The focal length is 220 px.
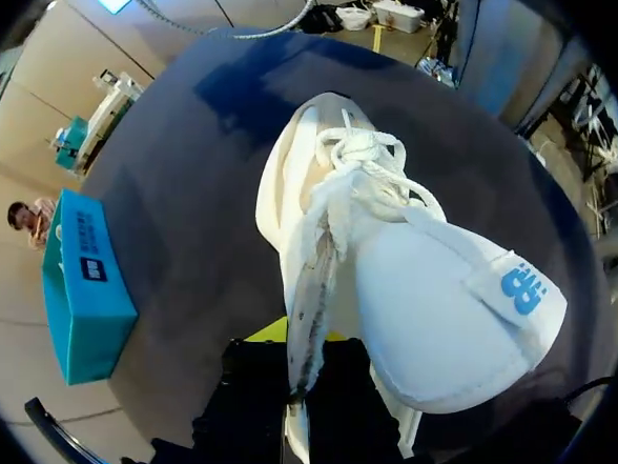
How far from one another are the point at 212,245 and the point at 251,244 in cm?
6.1

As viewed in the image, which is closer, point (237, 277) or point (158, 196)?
point (237, 277)

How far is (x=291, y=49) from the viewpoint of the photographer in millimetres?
343

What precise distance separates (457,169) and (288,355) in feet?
0.90

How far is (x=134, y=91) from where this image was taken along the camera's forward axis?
90.9cm

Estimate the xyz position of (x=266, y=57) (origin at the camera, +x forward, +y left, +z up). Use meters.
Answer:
(0.353, 0.083, 0.366)

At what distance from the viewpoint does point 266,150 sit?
0.955 ft

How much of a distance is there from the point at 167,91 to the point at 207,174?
15.88 inches

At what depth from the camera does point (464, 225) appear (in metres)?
0.21

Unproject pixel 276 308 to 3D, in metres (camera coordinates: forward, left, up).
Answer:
(0.241, 0.036, -0.087)

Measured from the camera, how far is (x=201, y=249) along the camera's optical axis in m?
0.28

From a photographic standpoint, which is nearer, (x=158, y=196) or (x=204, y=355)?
(x=204, y=355)

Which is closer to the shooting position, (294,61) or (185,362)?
(185,362)

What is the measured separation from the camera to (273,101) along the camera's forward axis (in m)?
0.31

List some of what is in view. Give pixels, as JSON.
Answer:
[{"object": "tongue", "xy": [457, 323]}]

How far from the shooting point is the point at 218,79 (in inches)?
14.72

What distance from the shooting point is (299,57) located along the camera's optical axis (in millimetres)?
330

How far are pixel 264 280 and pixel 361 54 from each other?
41.0 cm
